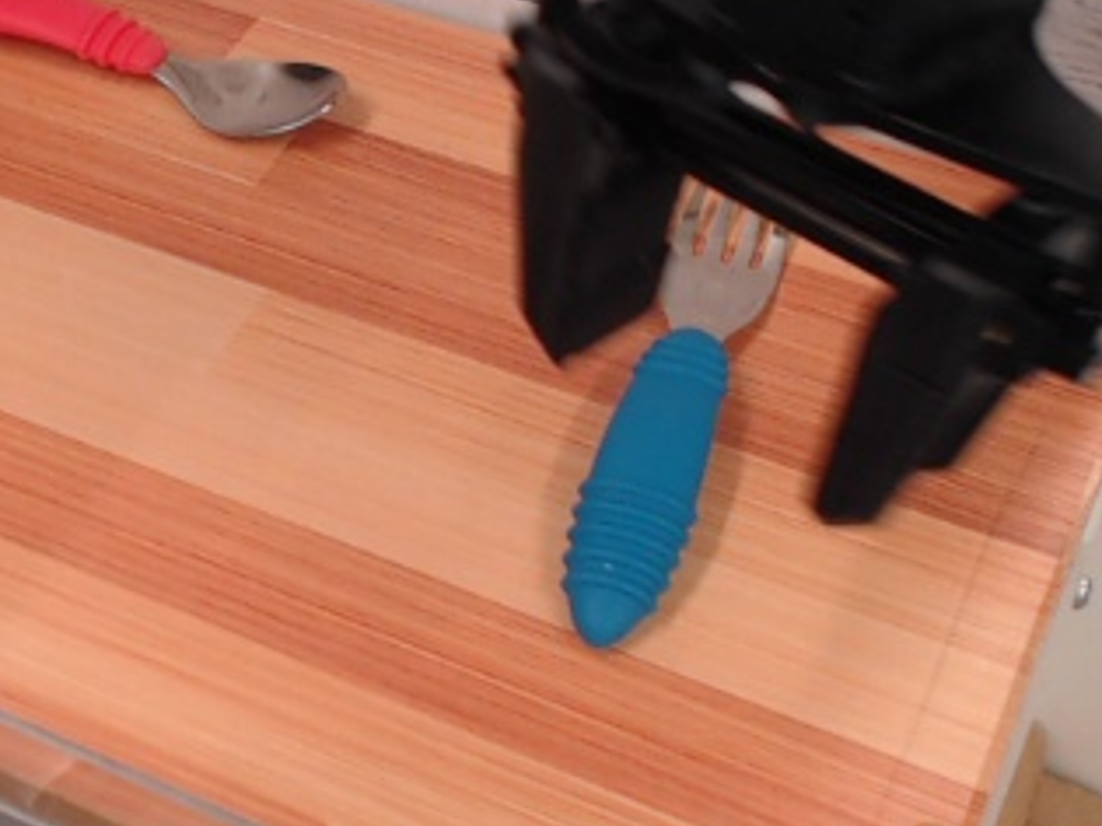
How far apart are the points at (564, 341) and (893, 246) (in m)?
0.060
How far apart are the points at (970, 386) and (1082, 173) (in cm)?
3.2
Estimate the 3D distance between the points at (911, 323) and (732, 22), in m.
0.047
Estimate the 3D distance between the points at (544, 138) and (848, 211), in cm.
4.7
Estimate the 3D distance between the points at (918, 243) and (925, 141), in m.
0.019
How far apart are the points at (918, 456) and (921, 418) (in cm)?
0.7
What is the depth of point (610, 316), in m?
0.345
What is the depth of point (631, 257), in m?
0.340
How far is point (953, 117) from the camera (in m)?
0.281
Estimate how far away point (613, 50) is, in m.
0.313
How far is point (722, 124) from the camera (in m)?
0.309
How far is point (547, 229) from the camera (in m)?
0.327
